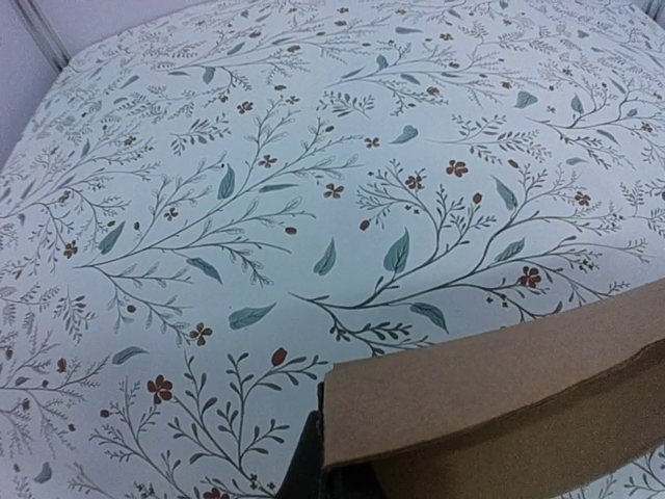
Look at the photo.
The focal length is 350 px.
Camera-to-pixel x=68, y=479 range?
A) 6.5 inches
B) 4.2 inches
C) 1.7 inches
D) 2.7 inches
A)
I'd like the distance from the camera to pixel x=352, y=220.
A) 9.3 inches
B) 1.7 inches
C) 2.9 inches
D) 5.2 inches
A)
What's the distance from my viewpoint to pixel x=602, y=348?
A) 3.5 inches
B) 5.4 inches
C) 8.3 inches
A)
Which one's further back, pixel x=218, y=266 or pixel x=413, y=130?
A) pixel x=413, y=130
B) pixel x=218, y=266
A)
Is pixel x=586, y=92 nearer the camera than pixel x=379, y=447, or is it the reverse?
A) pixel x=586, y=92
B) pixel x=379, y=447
B)
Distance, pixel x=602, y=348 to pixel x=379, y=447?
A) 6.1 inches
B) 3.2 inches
B)
